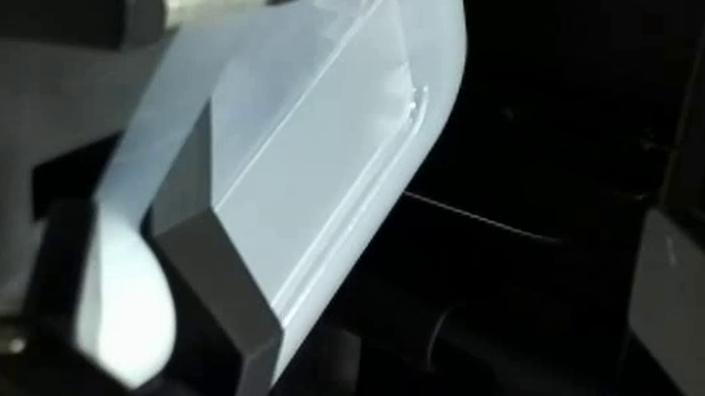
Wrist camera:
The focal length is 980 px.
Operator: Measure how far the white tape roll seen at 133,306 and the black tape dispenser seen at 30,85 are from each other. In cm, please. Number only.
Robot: 4.7
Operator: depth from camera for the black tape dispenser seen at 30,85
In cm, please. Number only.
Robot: 14.5
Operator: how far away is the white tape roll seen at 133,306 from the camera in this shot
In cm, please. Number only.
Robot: 17.2
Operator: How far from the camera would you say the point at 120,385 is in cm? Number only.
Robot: 9.9
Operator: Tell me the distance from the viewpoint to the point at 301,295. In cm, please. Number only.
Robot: 36.3
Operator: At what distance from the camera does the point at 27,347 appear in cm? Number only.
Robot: 10.9
